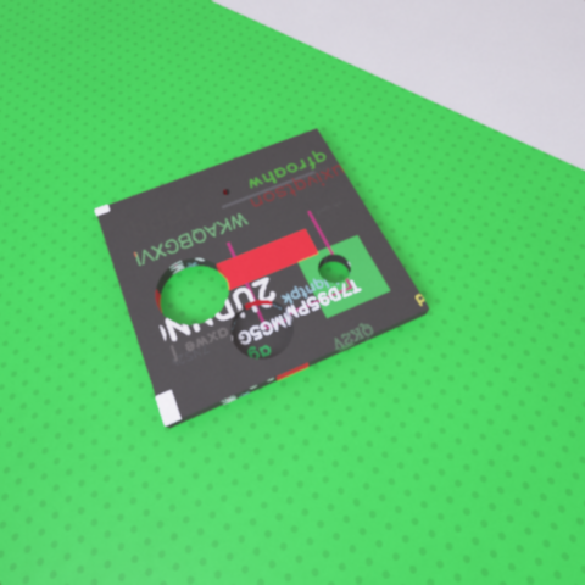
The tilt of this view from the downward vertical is 25 degrees.
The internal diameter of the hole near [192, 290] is 4 cm.
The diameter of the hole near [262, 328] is 4 cm.
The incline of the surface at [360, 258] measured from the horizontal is 0 degrees.
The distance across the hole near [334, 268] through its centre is 2 cm.
